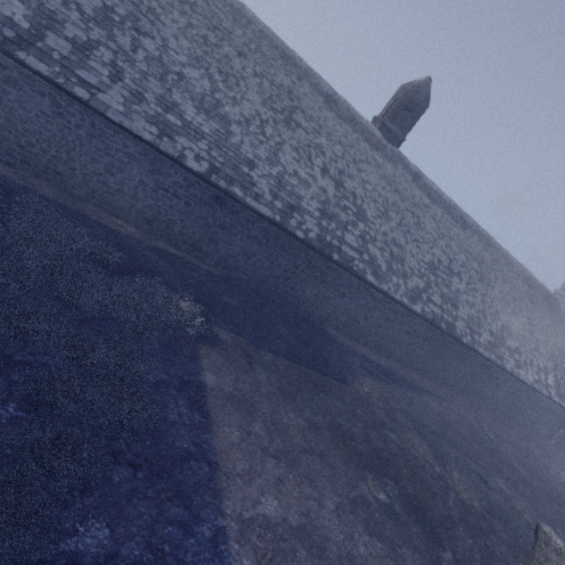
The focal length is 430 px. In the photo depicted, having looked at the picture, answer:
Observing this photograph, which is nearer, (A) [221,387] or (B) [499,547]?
(A) [221,387]

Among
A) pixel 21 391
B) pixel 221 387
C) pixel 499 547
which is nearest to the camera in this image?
pixel 21 391

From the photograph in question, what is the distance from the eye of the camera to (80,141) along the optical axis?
13.8 metres

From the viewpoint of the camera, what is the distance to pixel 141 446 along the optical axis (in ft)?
25.8

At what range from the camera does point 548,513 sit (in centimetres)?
1737

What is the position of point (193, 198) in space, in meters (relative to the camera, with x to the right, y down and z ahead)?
(-3.04, -3.03, 15.46)

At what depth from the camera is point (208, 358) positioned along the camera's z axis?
11.4 meters

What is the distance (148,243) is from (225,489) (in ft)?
30.4

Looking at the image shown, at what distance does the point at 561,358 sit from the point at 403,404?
20541 mm

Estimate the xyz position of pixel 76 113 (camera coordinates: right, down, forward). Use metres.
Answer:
(-6.07, -5.14, 13.43)

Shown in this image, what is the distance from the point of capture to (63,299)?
9.81 meters

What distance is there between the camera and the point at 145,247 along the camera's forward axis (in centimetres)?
1470

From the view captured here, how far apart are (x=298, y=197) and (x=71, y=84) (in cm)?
846

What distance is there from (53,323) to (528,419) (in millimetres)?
30086

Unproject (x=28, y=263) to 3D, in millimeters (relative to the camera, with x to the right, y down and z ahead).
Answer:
(-5119, -439, 9549)

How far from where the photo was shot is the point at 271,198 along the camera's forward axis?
16.6 meters

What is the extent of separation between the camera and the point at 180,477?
306 inches

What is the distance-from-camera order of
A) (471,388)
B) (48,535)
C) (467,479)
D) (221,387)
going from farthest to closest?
(471,388) → (467,479) → (221,387) → (48,535)

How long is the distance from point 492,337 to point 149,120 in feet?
71.0

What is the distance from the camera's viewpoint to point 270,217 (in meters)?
16.3

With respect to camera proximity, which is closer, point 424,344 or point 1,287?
point 1,287

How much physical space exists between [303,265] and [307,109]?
24.7 feet

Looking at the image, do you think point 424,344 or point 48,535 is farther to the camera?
point 424,344
